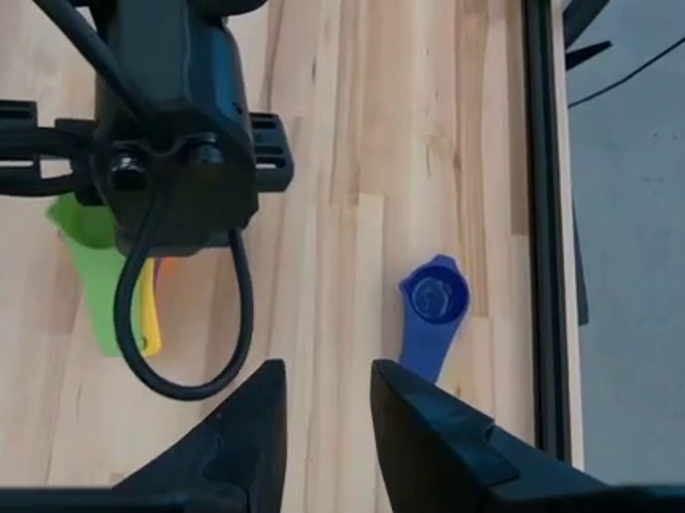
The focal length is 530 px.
left or right of the gripper, the single dark blue cup at (430, 303)? Answer: right
tcp to the single dark blue cup at (430, 303) along the approach axis, how far Answer: 12 inches
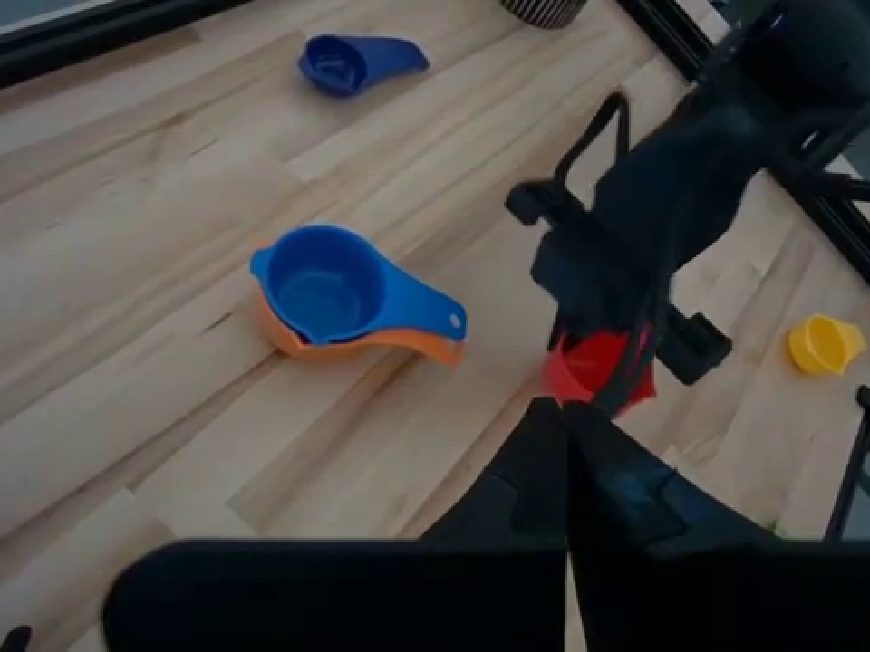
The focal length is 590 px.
left or right of the gripper, the bright blue cup? Answer: left
tcp to the bright blue cup along the approach axis, how far Answer: 11 inches
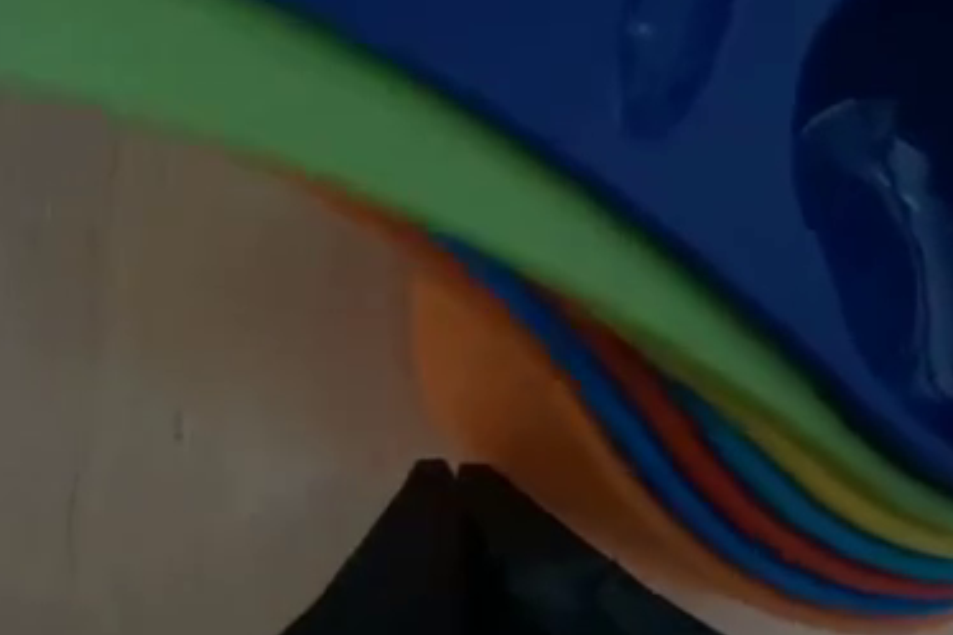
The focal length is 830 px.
left or right of the gripper, the dark navy cup at (951, 205)? Answer: right
